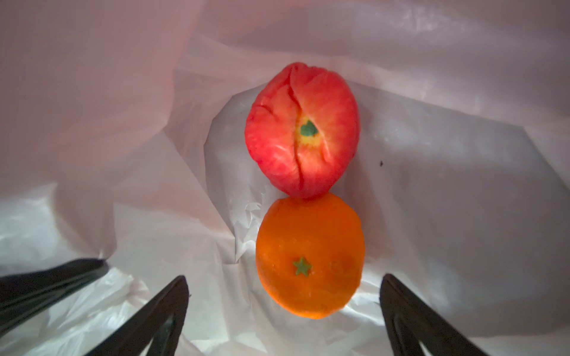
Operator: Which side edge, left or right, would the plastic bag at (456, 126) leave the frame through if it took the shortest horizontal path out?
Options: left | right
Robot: right
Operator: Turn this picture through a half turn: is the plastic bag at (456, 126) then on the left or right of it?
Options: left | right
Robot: left
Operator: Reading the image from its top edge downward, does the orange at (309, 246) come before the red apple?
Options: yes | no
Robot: no
